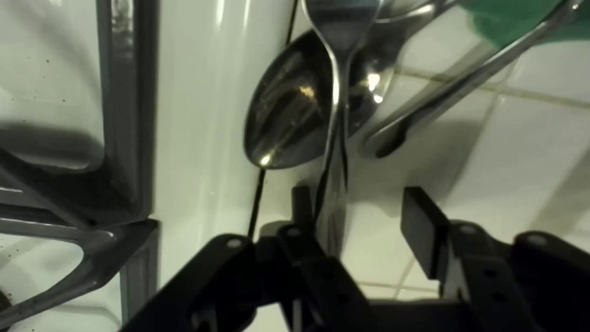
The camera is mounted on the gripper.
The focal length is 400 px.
- distance between the metal spoon at (290, 111) and the tiled worktop at (501, 166) (centimeters): 9
- distance between the spot at pixel (339, 290) and the stove at (199, 100) (centimeters): 9
- distance between the silver fork at (339, 108) and the green cloth at (527, 4) (centimeters): 6
- distance between the spot at pixel (389, 304) and the spot at pixel (523, 14) (centimeters): 9
- distance between the spot at pixel (449, 62) and the spot at pixel (123, 1) (centimeters): 11
- distance between the spot at pixel (30, 228) and the spot at pixel (78, 66) (centimeters): 8
- relative depth the tiled worktop at (501, 166) wrt the green cloth at (527, 4) (centimeters): 5
